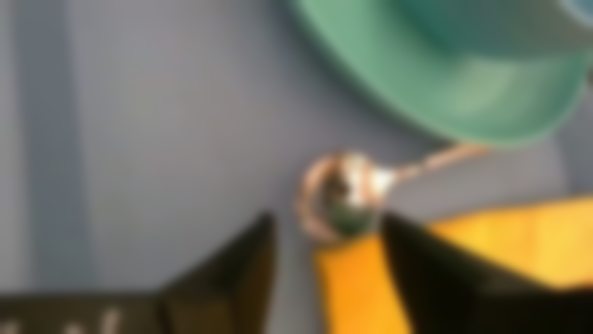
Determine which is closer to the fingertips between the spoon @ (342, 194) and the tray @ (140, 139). Pretty sure it's the spoon.
